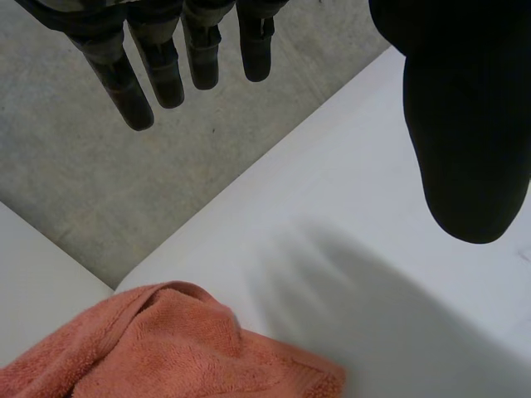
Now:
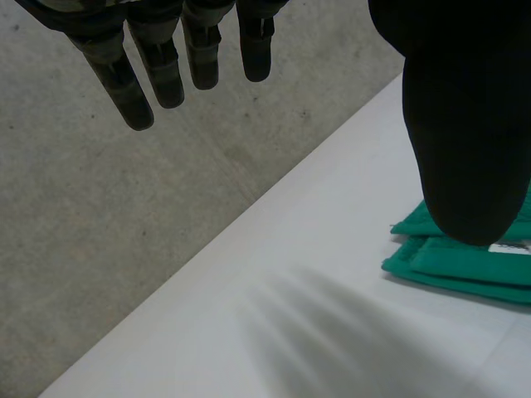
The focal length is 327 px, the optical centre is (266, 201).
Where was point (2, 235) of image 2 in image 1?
[85, 126]
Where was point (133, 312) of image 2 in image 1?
[204, 207]
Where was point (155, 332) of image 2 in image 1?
[234, 215]
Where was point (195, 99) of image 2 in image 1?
out of view
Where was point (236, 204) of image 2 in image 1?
[304, 103]
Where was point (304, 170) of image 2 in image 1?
[383, 63]
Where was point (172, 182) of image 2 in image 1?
[241, 76]
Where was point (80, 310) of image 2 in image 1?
[157, 202]
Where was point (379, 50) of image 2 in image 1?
out of view
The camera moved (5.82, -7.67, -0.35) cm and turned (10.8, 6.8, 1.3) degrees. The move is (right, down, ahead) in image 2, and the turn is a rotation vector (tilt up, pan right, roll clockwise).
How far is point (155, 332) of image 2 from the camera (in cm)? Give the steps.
Same point in image 1: (234, 215)
Lens distortion: small
Without the rotation = (234, 215) rotated by (-10.8, -6.8, -1.3) degrees = (194, 280)
Parallax in y = 280 − 332 = -52 px
Pixels from centre = 280 − 201 = 79 px
Depth = (focal length × move down − pixels from centre × move ahead) ÷ parallax = (327 × (-7.67) − 79 × (-0.35)) ÷ (-52) = (-2508.09 − (-27.65)) ÷ (-52) = -2480.44 ÷ (-52) = 47.7 cm
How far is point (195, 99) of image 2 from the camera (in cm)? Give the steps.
Same point in image 1: out of view, so can't triangulate
Depth by eye ≈ 63.7 cm
